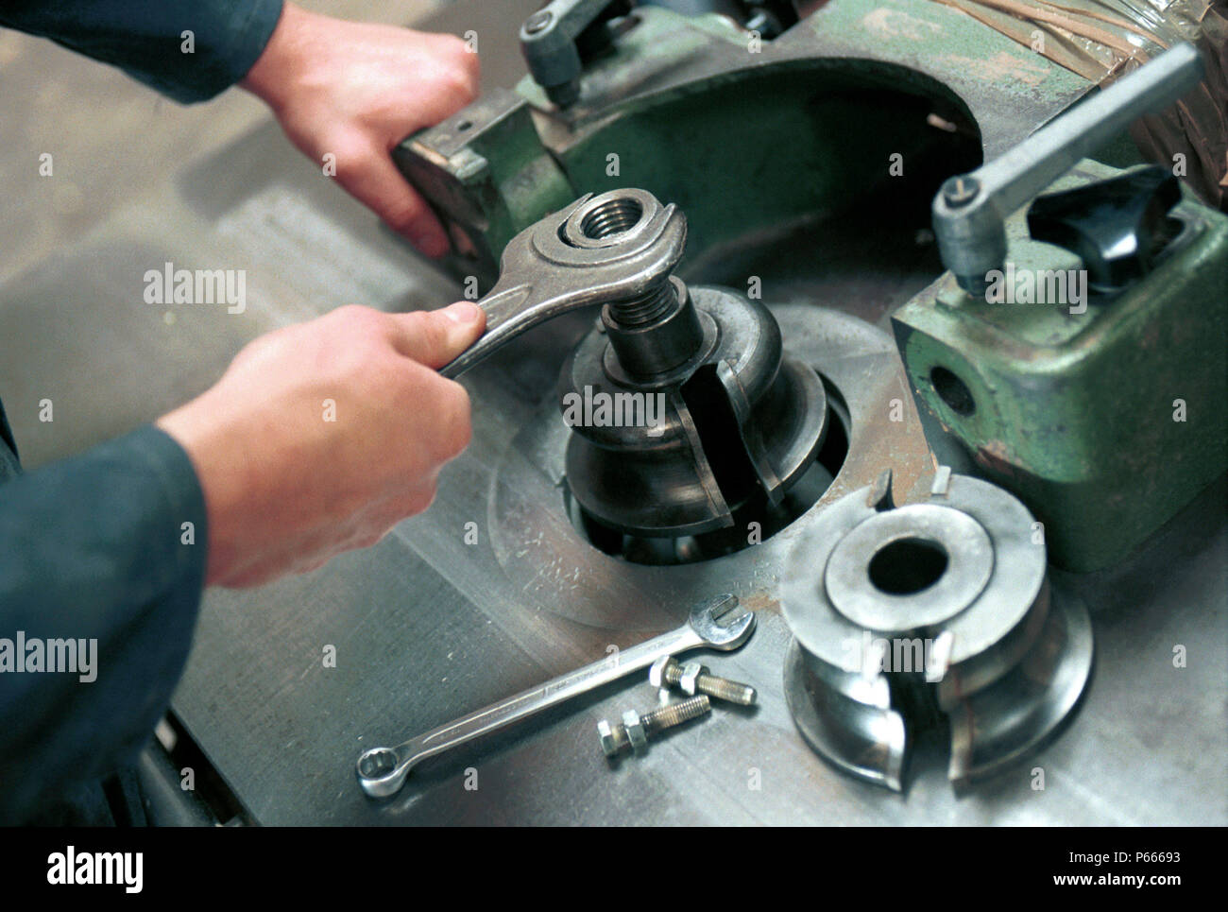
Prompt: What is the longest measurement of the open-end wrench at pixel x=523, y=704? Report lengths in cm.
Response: 16.9

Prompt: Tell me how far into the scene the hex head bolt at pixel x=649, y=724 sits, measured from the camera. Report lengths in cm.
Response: 68.6

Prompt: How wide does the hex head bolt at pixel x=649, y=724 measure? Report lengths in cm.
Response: 1.5

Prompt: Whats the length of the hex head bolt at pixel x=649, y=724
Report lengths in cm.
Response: 4.5

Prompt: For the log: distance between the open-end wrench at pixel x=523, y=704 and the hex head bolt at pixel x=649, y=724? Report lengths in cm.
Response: 5.3

